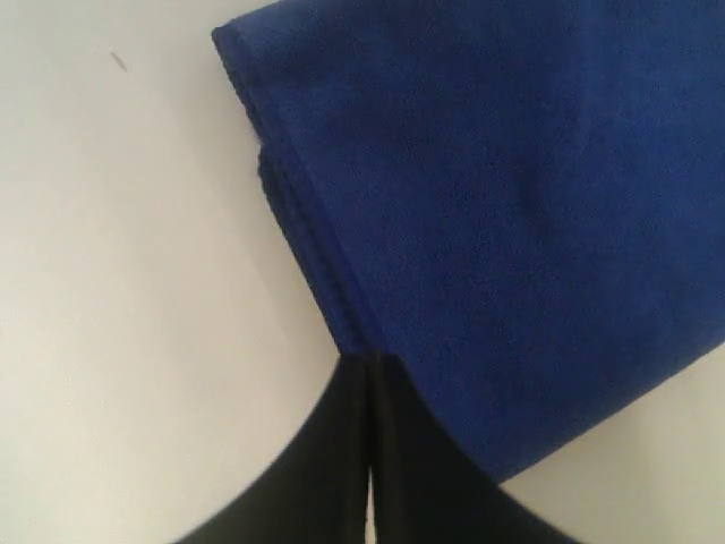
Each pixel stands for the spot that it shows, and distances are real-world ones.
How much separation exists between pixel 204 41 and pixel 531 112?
0.113 meters

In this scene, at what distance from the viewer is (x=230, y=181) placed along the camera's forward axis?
187mm

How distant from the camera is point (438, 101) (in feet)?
0.611

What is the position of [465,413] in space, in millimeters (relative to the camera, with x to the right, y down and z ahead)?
(34, 55, 185)

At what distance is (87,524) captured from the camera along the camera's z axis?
18.1 cm

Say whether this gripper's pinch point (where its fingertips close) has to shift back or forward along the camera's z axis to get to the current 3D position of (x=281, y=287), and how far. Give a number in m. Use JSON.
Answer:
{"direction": "forward", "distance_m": 0.073}

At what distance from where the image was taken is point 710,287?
0.215 metres

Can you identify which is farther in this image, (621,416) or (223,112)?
(621,416)

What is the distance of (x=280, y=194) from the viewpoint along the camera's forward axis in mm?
182

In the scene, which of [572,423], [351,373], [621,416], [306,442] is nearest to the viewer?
[306,442]

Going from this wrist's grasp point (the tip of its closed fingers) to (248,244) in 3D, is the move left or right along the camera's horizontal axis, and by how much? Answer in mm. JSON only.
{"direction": "left", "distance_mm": 40}

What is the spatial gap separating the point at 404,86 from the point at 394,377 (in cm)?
11.1

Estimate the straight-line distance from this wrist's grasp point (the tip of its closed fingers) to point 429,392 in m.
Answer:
0.068

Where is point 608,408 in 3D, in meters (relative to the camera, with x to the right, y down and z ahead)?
(0.090, 0.059, 0.204)

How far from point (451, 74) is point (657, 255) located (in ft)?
0.338

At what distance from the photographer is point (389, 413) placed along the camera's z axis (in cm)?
9.0

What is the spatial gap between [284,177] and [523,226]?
84 millimetres

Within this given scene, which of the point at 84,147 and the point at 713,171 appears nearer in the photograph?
the point at 84,147

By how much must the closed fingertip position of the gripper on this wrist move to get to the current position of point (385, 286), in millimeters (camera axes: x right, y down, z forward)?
(6, -19, 59)

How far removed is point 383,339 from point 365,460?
95 millimetres

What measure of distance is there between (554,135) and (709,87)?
0.068m

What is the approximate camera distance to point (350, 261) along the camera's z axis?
0.578 feet

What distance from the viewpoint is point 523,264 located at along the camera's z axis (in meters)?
0.195

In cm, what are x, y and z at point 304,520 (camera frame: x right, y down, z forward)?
(-0.6, 3.1, 6.3)

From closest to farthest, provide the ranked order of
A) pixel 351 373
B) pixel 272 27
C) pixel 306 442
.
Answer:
pixel 306 442
pixel 351 373
pixel 272 27

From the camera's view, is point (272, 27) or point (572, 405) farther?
point (572, 405)

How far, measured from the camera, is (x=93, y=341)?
179mm
